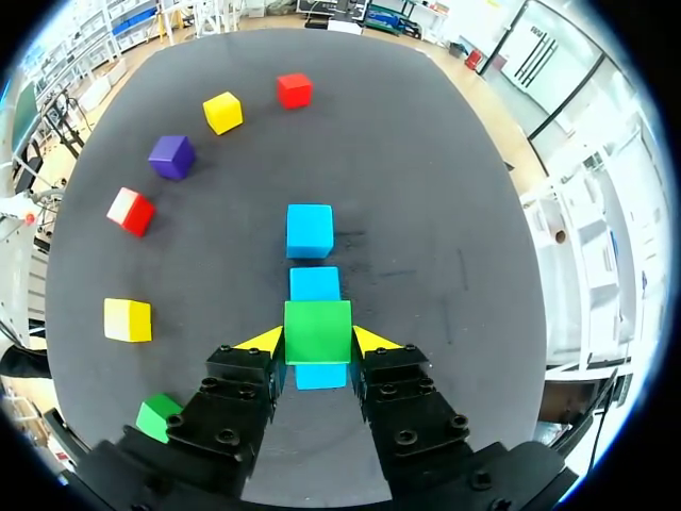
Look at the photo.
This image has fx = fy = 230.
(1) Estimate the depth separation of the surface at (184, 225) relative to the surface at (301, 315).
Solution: 6.3cm
